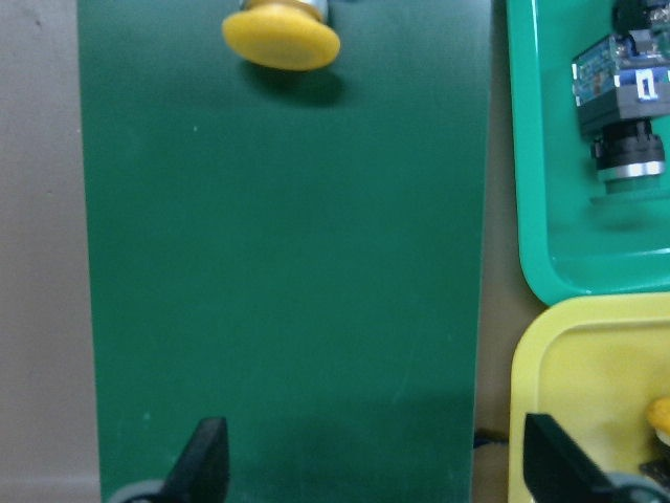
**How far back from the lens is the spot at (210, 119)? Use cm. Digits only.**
17.3

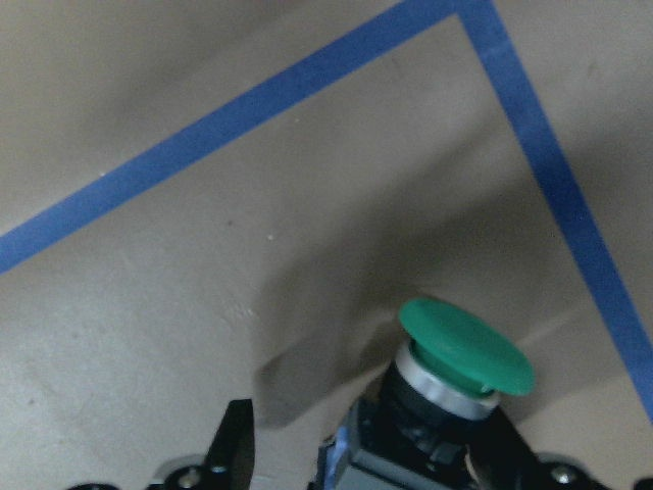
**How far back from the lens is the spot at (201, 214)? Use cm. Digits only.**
14.4

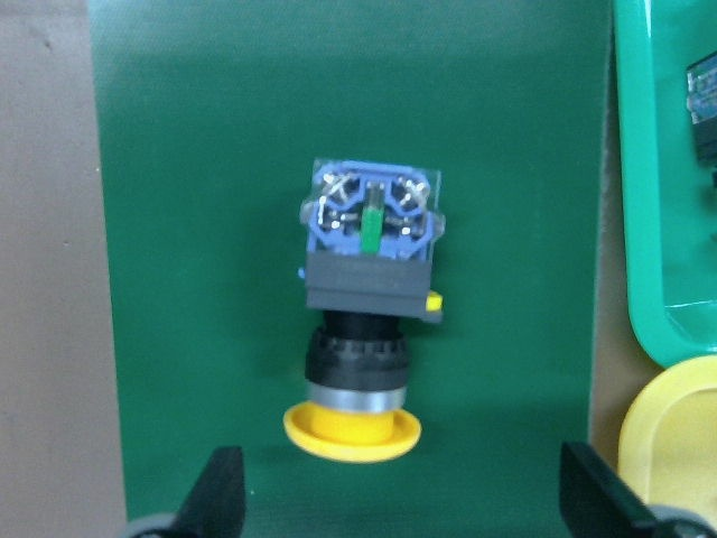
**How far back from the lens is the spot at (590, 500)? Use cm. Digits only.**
12.6

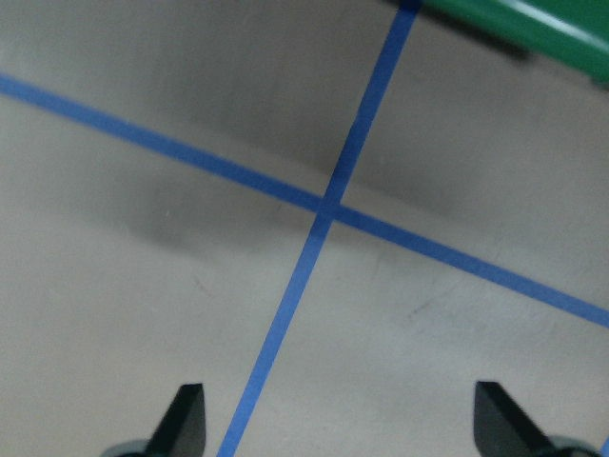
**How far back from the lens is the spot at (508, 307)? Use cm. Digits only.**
26.7

